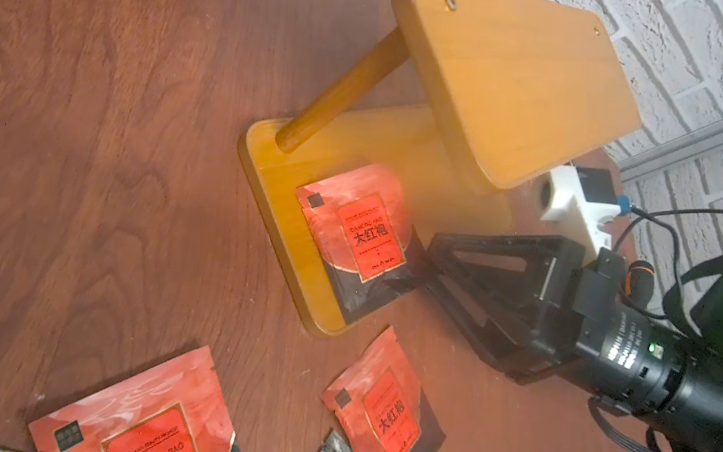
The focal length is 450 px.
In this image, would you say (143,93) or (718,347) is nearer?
(143,93)

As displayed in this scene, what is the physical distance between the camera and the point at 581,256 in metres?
0.296

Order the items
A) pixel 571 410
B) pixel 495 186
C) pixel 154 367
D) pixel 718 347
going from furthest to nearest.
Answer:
pixel 571 410
pixel 718 347
pixel 154 367
pixel 495 186

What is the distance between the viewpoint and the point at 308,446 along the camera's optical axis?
258 millimetres

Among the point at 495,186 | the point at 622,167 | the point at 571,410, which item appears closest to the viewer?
the point at 495,186

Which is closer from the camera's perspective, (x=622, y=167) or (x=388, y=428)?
(x=388, y=428)

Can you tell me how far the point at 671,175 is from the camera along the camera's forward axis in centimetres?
81.9

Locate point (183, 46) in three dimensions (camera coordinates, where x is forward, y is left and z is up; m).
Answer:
(0.278, 0.112, 0.105)

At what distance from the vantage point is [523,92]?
23.0 centimetres

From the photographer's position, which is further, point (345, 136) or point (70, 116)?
point (345, 136)

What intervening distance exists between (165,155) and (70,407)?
0.128 metres

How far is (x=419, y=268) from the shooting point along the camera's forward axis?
345mm

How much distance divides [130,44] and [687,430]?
0.403 metres

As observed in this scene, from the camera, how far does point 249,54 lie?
1.029 feet

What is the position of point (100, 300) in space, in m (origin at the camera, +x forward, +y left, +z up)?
(0.206, 0.123, -0.033)

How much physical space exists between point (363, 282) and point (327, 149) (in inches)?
3.69

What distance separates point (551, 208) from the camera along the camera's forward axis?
34.1 centimetres

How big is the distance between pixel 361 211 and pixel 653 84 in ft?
2.091

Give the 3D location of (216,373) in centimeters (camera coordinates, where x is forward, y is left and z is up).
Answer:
(23.3, 7.7, -7.4)

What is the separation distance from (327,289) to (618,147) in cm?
75.4

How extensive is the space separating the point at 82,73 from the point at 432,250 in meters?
0.240

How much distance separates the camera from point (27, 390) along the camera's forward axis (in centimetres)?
17.8

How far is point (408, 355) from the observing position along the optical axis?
335 mm
